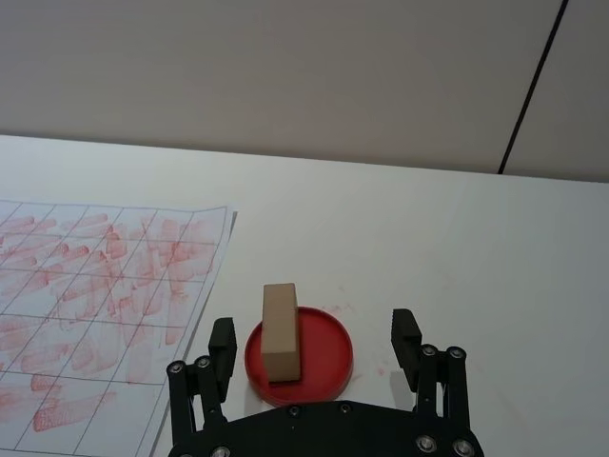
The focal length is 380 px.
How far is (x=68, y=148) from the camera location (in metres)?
0.367

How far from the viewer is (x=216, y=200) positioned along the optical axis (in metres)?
0.321

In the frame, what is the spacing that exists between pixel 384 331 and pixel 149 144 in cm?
30.9

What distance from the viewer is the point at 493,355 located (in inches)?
9.49

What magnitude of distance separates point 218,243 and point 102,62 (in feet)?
0.658

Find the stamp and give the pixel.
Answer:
(282, 331)

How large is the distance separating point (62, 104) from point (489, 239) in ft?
1.367

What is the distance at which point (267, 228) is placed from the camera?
11.88 inches

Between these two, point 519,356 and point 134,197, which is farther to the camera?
point 134,197

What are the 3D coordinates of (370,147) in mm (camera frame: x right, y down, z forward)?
(64, -81, 374)

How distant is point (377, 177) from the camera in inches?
13.43

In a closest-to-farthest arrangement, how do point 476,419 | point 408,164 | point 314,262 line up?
point 476,419 → point 314,262 → point 408,164

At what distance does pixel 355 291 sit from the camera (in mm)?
269

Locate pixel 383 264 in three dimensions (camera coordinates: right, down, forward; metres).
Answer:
(0.059, 0.027, 0.283)

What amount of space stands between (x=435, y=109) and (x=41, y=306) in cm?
34.9

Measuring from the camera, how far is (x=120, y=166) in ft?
1.144

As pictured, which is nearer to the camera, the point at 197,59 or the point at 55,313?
the point at 55,313

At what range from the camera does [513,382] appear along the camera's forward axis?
231mm
